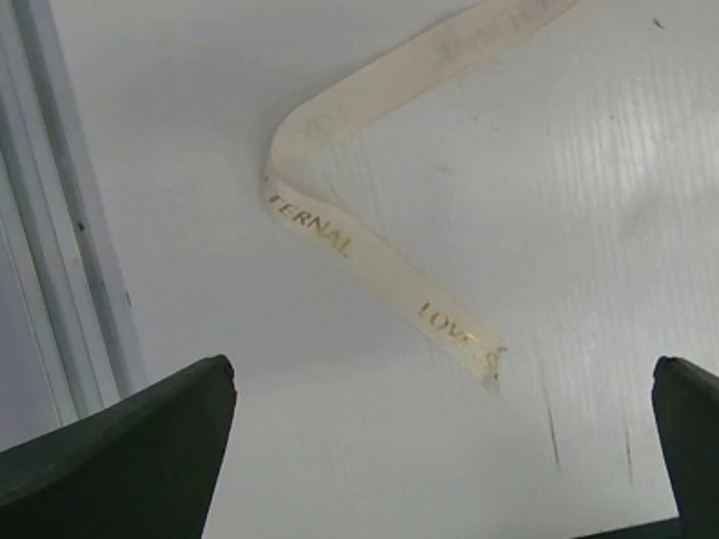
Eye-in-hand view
Moving straight along its axis, the tool tip reaches the level of the cream ribbon seen at x=471, y=37 after 24 cm.
